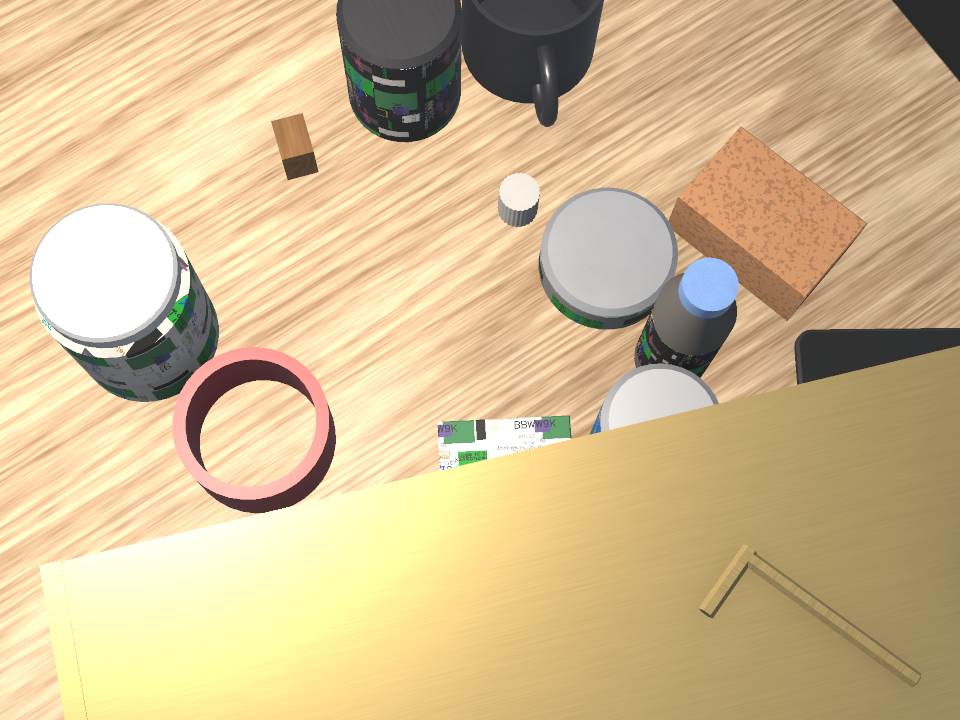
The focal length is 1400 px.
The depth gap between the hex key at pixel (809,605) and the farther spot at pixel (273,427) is 35.4 cm.
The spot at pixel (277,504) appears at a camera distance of 83.2 cm.
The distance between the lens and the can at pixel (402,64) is 81.4 cm.
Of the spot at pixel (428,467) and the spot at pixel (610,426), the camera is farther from the spot at pixel (428,467).
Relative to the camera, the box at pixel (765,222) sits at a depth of 85.4 cm.
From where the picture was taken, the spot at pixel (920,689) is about 50.9 cm away.
